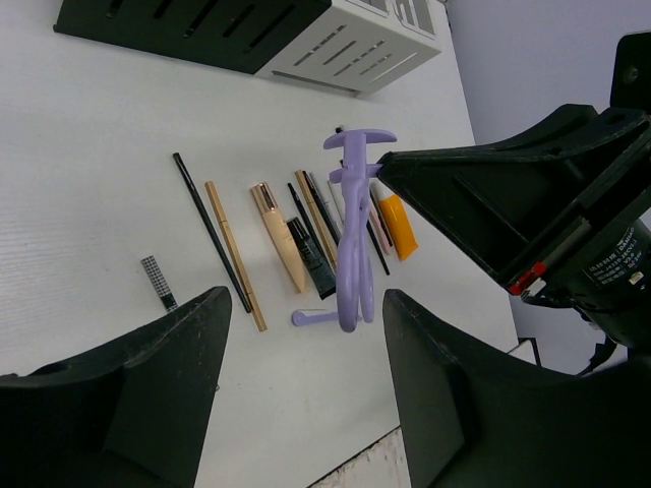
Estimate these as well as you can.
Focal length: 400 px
The camera sees the tan pencil at (235, 255) at a depth of 38.1 cm.
Behind the point at (316, 226), at a greater camera distance, sits the orange tube at (397, 227), by 7.9 cm.
The peach tube at (280, 239) is at a depth of 40.8 cm.
In this photo, of the point at (597, 271) and the black pencil at (209, 229), the more distant one is the black pencil at (209, 229).
